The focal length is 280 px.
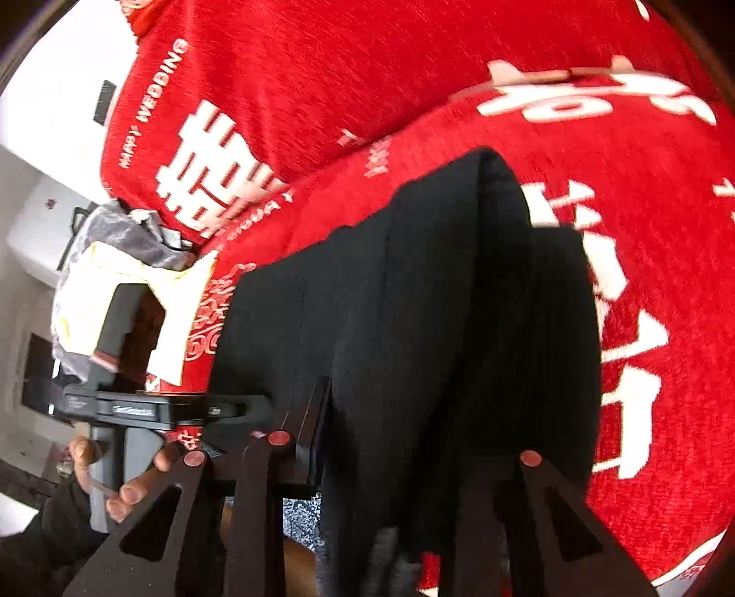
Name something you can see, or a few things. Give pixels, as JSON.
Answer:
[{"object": "cream cloth", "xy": [111, 284]}, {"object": "pants", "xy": [460, 322]}]

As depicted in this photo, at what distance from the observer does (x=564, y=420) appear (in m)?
0.088

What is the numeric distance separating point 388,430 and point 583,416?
0.273 feet

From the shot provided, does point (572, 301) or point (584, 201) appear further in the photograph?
point (584, 201)

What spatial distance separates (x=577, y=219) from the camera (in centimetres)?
13.7

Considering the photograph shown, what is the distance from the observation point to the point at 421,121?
325 millimetres

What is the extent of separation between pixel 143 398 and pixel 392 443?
13.8 cm

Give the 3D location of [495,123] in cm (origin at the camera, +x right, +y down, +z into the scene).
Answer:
(15.0, -21.1, 23.7)

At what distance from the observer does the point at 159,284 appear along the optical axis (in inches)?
24.76

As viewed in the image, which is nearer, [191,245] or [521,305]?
[521,305]

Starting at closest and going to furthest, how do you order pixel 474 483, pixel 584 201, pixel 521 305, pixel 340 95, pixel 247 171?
pixel 474 483, pixel 521 305, pixel 584 201, pixel 340 95, pixel 247 171

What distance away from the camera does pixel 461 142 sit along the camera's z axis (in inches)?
10.02

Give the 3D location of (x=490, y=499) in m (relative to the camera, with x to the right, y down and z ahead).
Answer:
(0.033, 0.048, 0.055)

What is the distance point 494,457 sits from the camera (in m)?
0.071

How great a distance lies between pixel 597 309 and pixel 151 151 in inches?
32.19

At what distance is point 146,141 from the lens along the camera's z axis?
0.428 m

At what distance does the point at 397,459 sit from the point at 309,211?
38.6 cm

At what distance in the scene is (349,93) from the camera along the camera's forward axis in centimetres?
31.1
